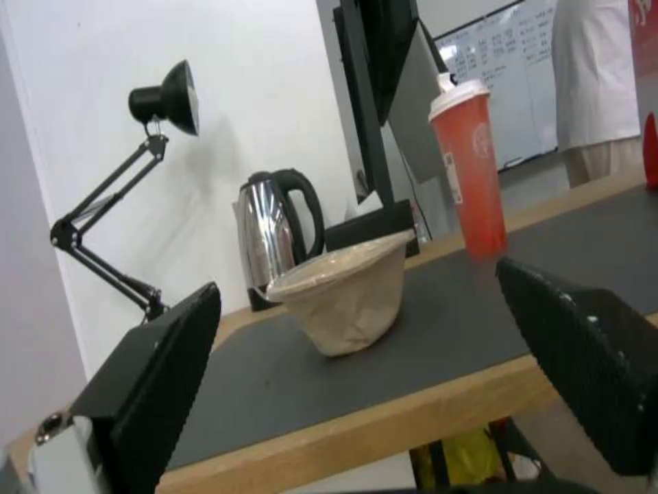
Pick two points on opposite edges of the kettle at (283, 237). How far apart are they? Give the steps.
Actual size: about 19.8 cm
Opposite edges: (239, 244), (323, 231)
Size in the image = sqrt((323 - 239)^2 + (244 - 231)^2) = 85 px
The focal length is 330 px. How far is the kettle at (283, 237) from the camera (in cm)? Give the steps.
Distance = focal length * actual size / size in the image = 330 * 19.8 / 85 = 76.9 cm
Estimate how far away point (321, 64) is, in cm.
86.1
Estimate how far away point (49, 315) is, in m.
0.897
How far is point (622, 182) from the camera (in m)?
0.672
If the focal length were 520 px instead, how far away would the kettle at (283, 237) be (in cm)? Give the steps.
Distance = focal length * actual size / size in the image = 520 * 19.8 / 85 = 121.1 cm
